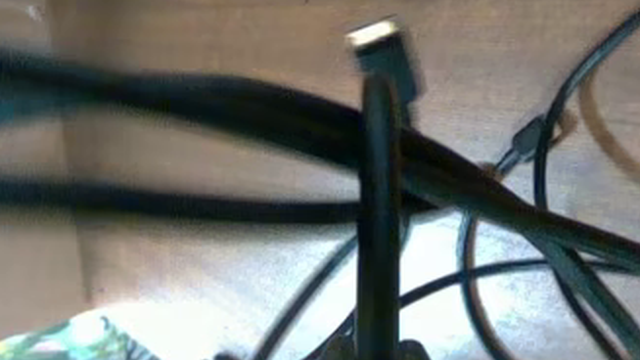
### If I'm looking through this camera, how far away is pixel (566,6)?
About 27.5 cm.

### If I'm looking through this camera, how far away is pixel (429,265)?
About 37.7 cm.

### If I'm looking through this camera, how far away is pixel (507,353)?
About 34.5 cm.

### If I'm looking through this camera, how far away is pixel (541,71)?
About 29.2 cm.

